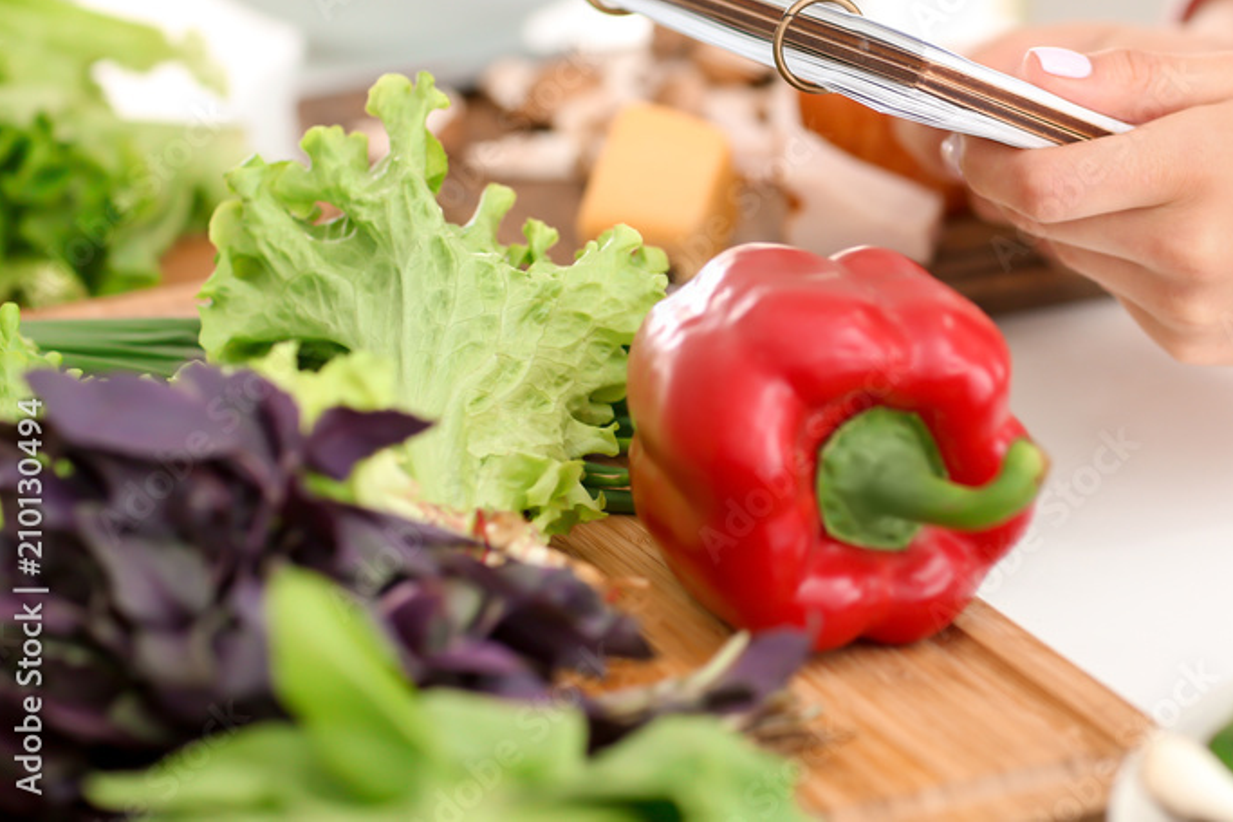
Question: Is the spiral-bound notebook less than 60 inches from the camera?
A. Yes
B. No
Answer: A

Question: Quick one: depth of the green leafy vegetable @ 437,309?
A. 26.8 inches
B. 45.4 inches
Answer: A

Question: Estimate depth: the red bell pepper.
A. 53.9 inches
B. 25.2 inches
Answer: B

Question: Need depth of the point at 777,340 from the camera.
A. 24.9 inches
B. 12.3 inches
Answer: A

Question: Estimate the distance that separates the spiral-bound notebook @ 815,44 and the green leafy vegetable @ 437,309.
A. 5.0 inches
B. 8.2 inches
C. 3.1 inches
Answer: A

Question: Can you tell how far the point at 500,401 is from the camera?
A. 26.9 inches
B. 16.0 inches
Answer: A

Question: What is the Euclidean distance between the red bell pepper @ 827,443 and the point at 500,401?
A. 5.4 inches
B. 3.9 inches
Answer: B

